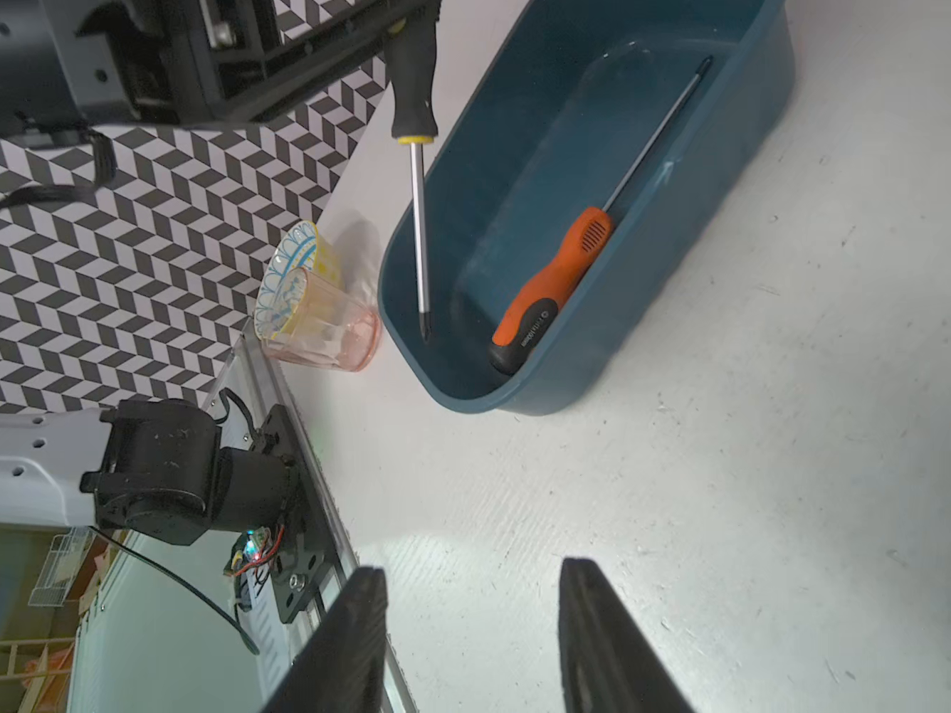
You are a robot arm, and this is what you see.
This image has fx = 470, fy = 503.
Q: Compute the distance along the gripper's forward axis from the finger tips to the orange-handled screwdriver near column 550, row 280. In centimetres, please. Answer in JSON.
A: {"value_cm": 18.1}
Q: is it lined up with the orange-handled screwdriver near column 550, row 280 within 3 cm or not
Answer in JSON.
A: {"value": false}
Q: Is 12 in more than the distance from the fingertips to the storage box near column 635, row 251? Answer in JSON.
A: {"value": true}
